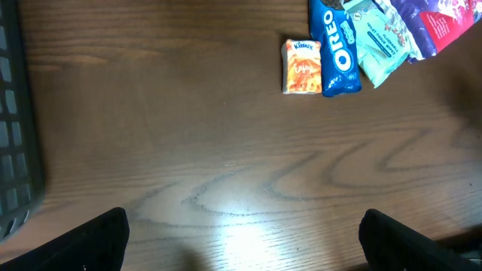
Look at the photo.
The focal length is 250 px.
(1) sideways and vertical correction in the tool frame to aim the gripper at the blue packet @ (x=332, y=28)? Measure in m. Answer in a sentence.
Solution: The in-plane displacement from the gripper axis to the blue packet @ (x=332, y=28) amounts to 0.126 meters right and 0.057 meters up.
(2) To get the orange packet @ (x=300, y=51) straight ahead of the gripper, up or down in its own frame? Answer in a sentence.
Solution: In the end effector's frame, the vertical direction toward the orange packet @ (x=300, y=51) is up.
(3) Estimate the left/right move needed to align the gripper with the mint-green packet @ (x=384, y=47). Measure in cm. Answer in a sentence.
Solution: The lateral offset of the mint-green packet @ (x=384, y=47) from the gripper fingertips is 20.2 centimeters right.
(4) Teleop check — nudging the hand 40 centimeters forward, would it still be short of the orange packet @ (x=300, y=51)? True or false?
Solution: false
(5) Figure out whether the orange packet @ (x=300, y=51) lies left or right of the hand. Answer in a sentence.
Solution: Relative to my fingers, the orange packet @ (x=300, y=51) is on my right.
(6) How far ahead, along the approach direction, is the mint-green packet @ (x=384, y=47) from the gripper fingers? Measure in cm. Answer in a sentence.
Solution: In the pointing direction, the distance still to close between the jaws and the mint-green packet @ (x=384, y=47) is 29.6 centimeters.
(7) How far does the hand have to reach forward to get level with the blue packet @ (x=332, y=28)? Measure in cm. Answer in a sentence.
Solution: Along where the gripper points, the separation between its tips and the blue packet @ (x=332, y=28) is 30.1 centimeters.
